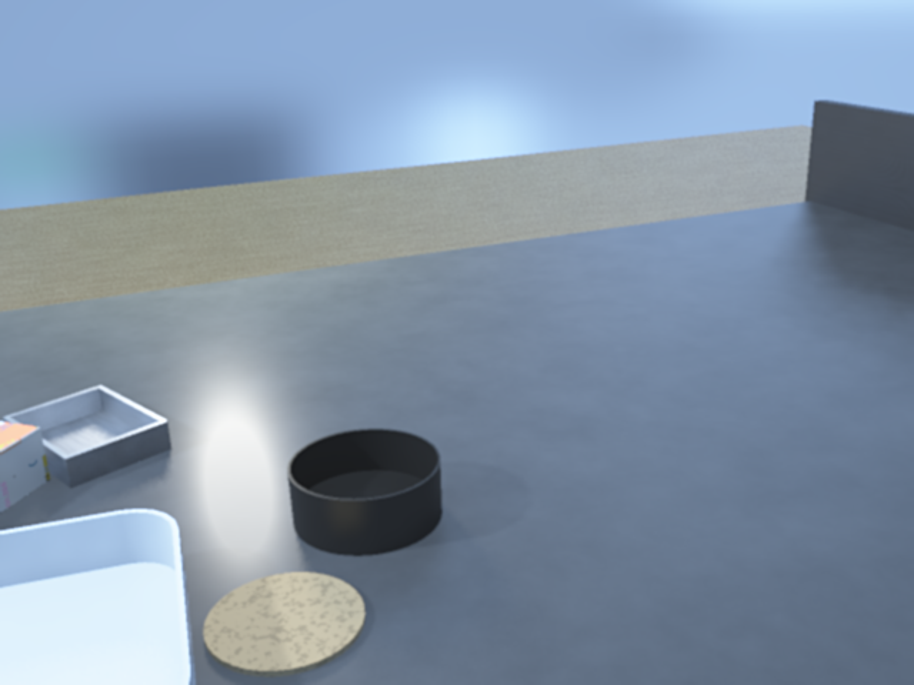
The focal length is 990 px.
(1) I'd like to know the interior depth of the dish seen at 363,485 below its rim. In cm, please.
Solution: 3.3
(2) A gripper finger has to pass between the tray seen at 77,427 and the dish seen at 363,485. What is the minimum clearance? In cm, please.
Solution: 14.7
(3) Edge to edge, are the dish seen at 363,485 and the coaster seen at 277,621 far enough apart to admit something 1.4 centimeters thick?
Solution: Yes.
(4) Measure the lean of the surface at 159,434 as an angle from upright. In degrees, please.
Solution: 0
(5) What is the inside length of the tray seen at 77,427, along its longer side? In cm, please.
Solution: 10.1
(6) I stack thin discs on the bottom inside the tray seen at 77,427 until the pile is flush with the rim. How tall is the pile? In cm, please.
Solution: 2.1
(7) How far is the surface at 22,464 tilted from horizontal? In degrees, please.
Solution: 90
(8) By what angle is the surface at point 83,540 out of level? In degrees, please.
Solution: 90
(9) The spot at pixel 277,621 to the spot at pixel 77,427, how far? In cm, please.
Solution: 34.2
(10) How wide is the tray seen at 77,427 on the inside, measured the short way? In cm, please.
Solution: 7.6
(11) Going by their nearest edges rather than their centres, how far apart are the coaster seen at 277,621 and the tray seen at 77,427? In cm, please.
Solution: 20.5
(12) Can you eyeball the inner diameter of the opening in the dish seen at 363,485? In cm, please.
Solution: 10.0
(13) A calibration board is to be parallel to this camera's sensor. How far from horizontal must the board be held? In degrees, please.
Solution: 69
